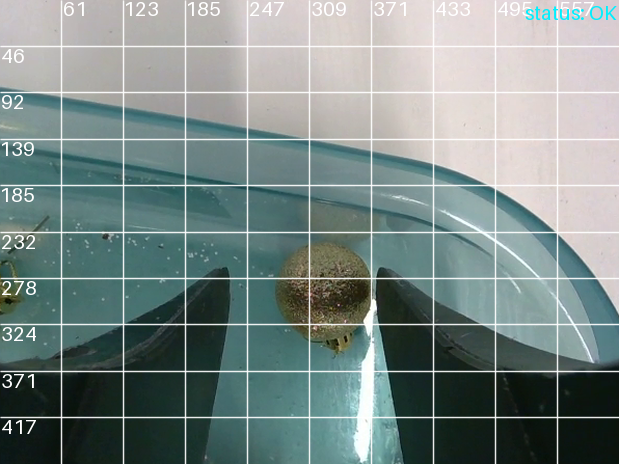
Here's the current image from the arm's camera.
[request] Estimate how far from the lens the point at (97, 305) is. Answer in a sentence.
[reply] Its depth is about 174mm.
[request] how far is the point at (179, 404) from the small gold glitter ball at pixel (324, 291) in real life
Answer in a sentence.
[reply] It comes to 66mm.
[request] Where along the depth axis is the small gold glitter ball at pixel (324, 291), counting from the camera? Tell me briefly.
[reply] 145mm, roughly.
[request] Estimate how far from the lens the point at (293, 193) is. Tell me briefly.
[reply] About 103mm from the camera.
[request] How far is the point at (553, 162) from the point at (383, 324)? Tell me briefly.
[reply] Estimated: 120mm.
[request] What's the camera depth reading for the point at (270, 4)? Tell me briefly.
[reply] Estimated at 180mm.
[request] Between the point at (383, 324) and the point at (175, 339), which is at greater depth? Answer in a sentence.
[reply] The farther one is the point at (383, 324).
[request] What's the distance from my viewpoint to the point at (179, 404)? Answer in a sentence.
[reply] The point at (179, 404) sits about 92mm away.
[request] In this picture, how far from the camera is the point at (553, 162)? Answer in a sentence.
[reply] It's roughly 188mm from the lens.
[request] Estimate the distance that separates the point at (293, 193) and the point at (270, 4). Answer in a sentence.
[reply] I get 121mm.
